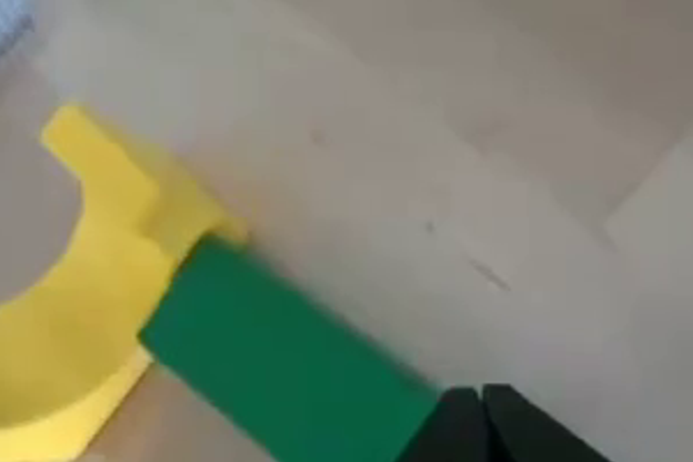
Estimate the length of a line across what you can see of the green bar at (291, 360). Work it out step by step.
True span ≈ 2.4 cm
Opposite edges: (242, 428), (328, 310)
Span in pixels = sqrt((328 - 242)^2 + (428 - 310)^2) = 146 px
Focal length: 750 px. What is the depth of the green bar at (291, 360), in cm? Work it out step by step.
Distance = focal length * true span / span in pixels = 750 * 2.4 / 146 = 12.3 cm
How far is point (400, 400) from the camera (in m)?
0.119
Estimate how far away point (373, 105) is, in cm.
13.8
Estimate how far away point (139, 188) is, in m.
0.121
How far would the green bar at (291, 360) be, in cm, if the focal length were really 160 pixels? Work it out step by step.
Distance = focal length * true span / span in pixels = 160 * 2.4 / 146 = 2.6 cm
